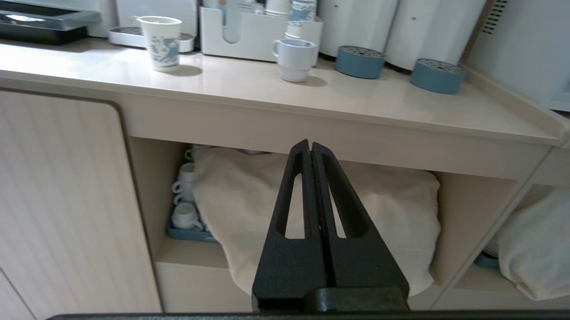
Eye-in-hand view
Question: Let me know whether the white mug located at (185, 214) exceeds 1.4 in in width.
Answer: Yes.

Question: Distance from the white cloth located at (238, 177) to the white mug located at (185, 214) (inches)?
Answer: Approx. 7.5 in.

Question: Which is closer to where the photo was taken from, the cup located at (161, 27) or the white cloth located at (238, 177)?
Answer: The cup.

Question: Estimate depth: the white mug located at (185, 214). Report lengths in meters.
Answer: Approx. 0.825 m.

